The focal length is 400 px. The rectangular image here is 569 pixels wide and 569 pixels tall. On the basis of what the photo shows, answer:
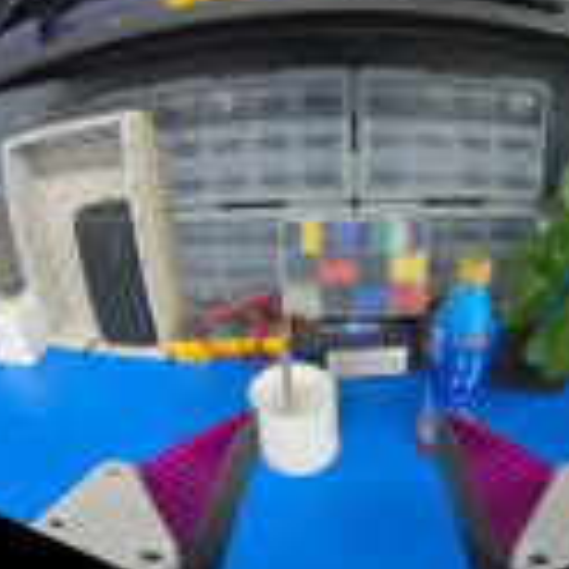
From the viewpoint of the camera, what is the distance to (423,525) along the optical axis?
313 millimetres

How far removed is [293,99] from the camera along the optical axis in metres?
0.487

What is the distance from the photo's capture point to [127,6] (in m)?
0.412

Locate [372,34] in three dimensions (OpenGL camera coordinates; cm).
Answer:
(11.0, 34.2, -46.9)

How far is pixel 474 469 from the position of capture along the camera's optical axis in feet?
0.318

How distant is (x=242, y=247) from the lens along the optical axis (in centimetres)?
59.1

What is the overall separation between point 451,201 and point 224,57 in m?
0.410

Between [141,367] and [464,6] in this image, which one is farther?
[141,367]

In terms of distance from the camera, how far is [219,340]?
55.1cm

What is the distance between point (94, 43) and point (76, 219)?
0.235 m

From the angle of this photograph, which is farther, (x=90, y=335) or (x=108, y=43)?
(x=90, y=335)

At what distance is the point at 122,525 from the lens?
0.074 meters

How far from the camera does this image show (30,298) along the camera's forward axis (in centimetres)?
58.7

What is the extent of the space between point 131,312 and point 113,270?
67 mm

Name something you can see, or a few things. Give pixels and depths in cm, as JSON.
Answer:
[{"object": "blue table", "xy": [57, 437], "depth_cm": 42.9}, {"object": "small white cup", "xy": [293, 423], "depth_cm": 34.0}, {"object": "blue plastic bottle", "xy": [464, 344], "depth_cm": 31.4}]

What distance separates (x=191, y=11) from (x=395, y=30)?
0.256m

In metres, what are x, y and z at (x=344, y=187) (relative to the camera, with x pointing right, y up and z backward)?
(0.079, 0.131, -0.531)
